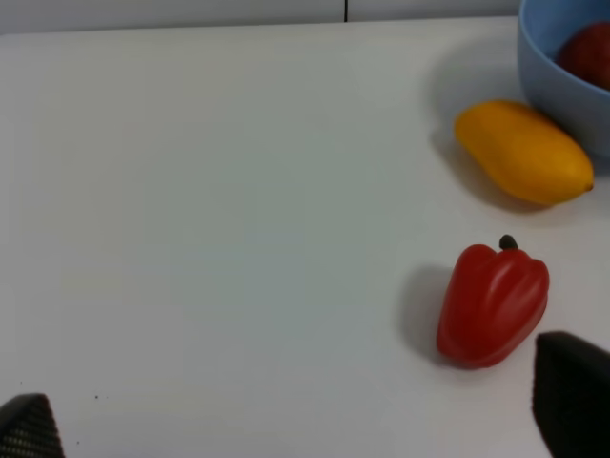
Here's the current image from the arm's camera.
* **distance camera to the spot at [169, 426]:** 31 cm
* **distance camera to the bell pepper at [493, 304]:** 31 cm
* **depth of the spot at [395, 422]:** 32 cm
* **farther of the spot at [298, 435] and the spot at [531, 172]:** the spot at [531, 172]
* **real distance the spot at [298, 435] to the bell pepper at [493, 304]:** 12 cm
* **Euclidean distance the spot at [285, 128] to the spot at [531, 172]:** 19 cm
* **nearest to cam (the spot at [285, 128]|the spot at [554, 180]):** the spot at [554, 180]
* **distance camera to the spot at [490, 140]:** 42 cm
